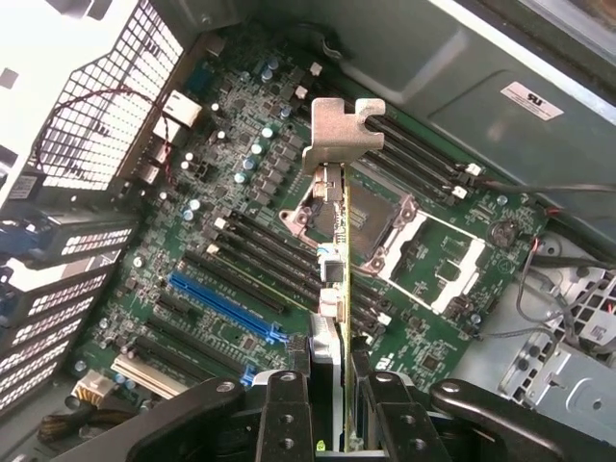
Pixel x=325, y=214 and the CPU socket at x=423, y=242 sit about 8.4 centimeters from each other.
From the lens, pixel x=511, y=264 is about 31.4 centimeters away.
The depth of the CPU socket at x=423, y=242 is 31.0 centimeters.
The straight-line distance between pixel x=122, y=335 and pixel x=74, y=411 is 6.4 centimeters.
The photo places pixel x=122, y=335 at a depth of 30.9 centimeters.
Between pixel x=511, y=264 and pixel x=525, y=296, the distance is 4.2 centimeters.
